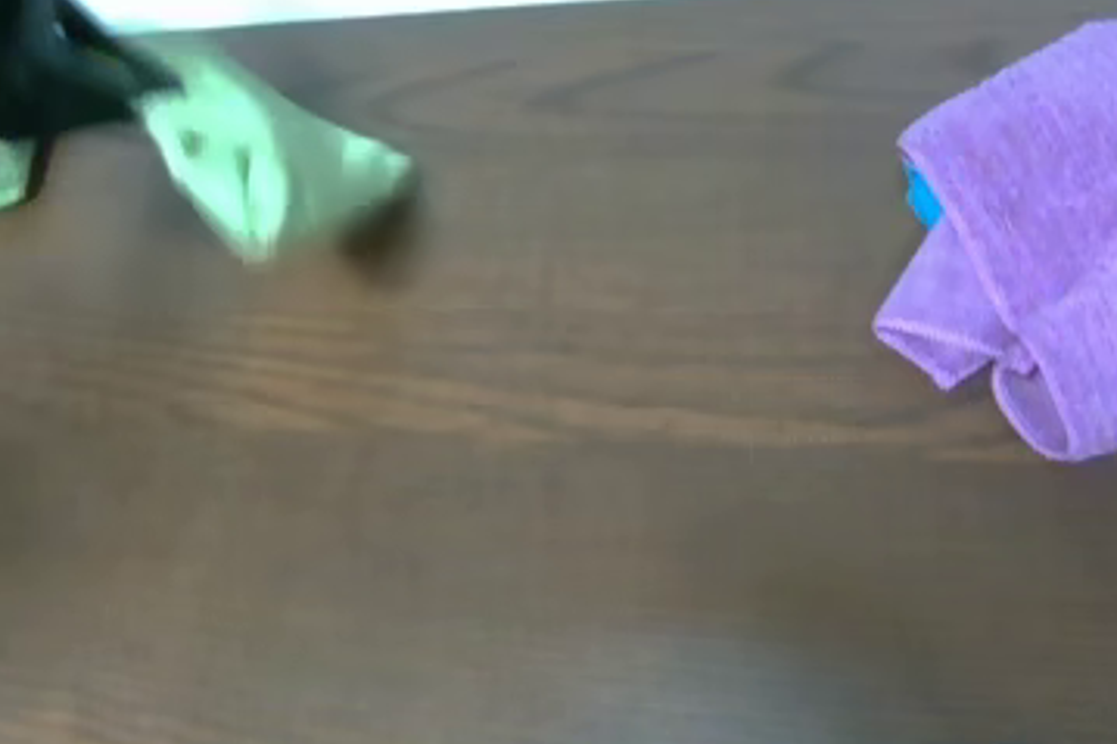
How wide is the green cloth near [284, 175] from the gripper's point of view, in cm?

The green cloth near [284, 175] measures 6.7 cm across.

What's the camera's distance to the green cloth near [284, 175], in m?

Measured from the camera, the green cloth near [284, 175] is 0.438 m away.

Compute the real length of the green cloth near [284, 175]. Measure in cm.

End to end, the green cloth near [284, 175] spans about 10.8 cm.

